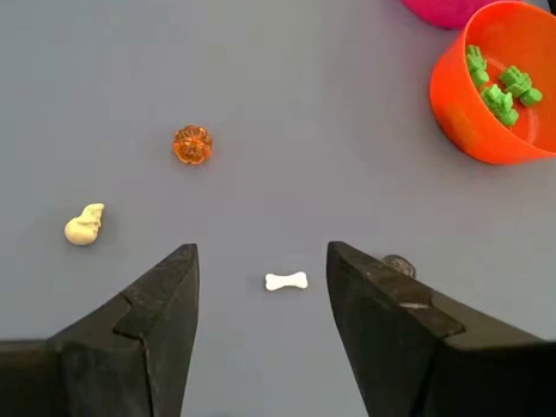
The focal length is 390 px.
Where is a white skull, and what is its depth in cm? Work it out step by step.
Location: (84, 226)
Opposite edges: (78, 245), (87, 206)
Span in the image = √((87 − 78)² + (245 − 206)²) = 40 px
Actual span ≈ 2.1 cm
Depth = focal length × actual span / span in the image = 390 × 2.1 / 40 = 20.5 cm
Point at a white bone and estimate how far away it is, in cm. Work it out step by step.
Location: (286, 281)
Opposite edges: (264, 283), (307, 279)
Span in the image = √((307 − 264)² + (283 − 279)²) = 43 px
Actual span ≈ 2.6 cm
Depth = focal length × actual span / span in the image = 390 × 2.6 / 43 = 23.6 cm
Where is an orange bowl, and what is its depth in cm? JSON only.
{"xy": [489, 133], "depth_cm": 25.0}
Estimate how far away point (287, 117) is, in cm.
25.6
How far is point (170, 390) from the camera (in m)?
0.076
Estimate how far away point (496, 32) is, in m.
0.291
